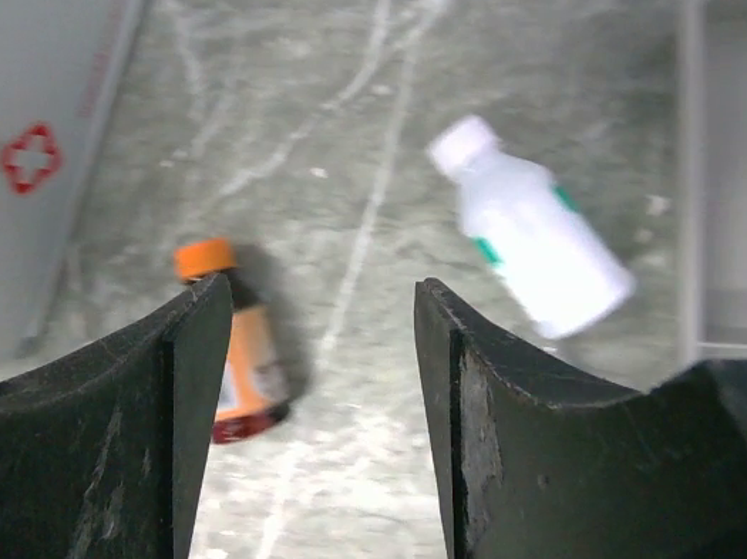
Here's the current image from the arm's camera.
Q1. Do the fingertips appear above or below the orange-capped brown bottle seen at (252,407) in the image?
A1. In the image, the fingertips are above the orange-capped brown bottle seen at (252,407).

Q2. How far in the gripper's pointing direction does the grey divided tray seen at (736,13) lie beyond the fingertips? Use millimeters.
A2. Roughly 132 millimeters.

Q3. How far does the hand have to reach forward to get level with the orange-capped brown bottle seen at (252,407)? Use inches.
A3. Approx. 0.7 inches.

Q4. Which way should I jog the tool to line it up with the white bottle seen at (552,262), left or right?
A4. Right, I think.

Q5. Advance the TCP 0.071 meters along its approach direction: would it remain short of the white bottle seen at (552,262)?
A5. No

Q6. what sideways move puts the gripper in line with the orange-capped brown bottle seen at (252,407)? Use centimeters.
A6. Roughly 4.0 centimeters to the left.

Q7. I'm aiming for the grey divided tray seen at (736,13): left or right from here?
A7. Right.

